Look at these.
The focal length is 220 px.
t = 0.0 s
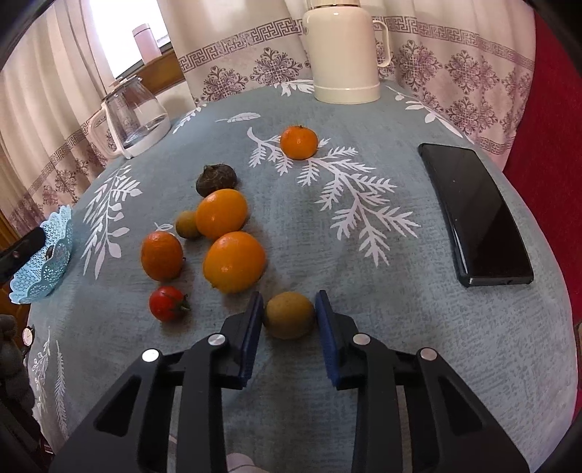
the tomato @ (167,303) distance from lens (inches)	5
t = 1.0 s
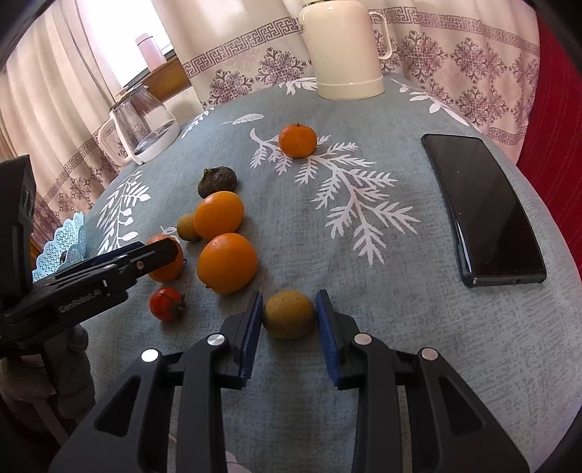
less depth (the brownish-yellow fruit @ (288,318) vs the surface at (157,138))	brownish-yellow fruit @ (288,318)
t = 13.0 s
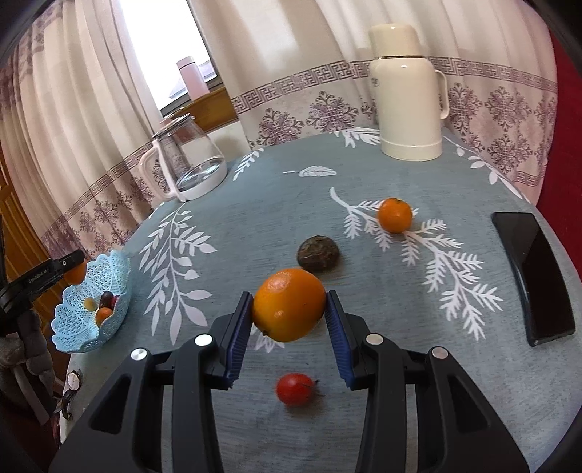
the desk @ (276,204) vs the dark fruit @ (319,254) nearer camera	dark fruit
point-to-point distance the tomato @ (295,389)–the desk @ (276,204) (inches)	11
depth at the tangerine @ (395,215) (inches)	8
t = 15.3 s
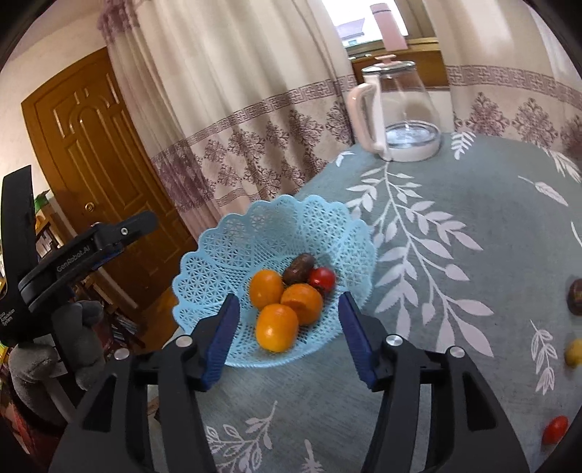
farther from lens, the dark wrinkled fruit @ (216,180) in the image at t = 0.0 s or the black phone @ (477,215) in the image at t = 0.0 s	dark wrinkled fruit
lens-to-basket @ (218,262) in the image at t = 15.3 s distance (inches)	11
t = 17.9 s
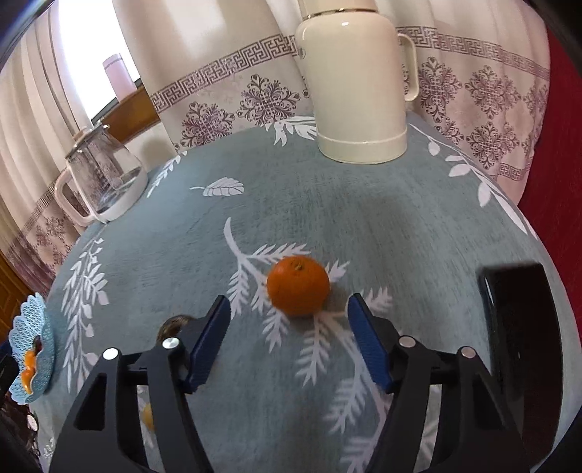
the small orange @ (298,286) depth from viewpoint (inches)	5
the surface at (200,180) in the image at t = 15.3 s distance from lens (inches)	52
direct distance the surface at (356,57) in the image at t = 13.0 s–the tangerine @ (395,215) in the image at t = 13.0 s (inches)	19
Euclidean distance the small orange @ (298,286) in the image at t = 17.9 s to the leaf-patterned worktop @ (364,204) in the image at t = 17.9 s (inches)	4
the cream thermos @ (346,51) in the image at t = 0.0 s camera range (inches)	10
